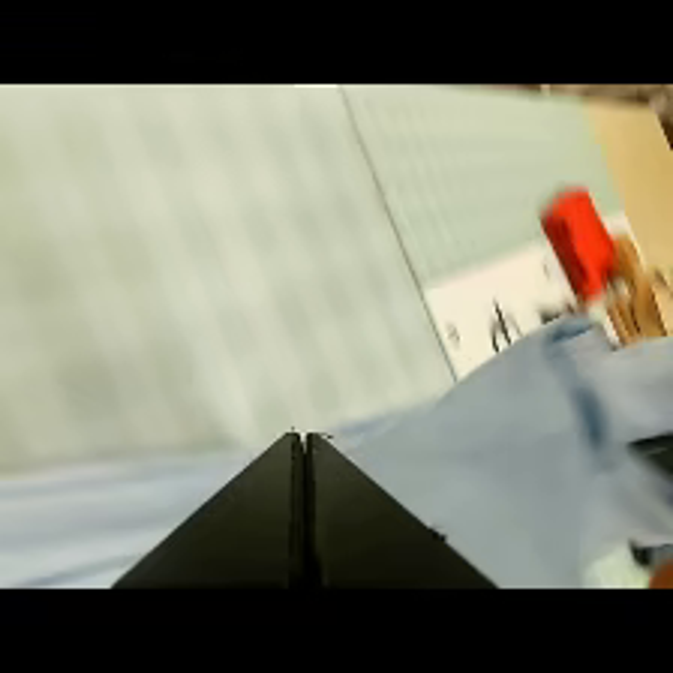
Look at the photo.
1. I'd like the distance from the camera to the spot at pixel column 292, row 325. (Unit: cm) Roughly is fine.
64cm
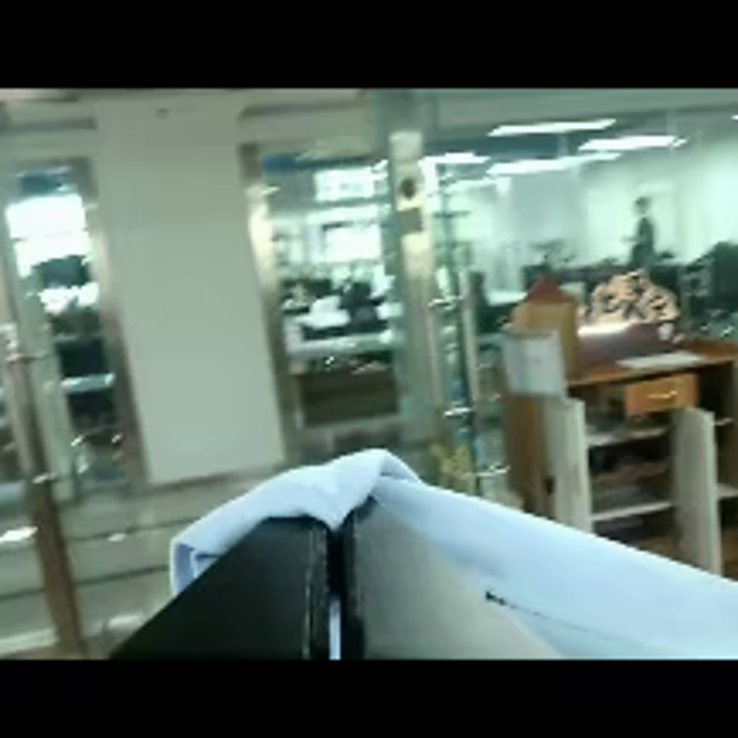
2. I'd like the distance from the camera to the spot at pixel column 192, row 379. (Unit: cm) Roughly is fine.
268cm
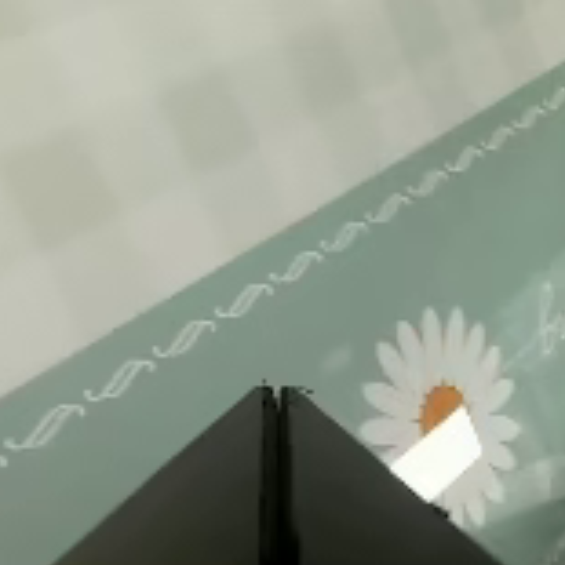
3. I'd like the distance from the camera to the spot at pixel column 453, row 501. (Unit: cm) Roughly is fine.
46cm
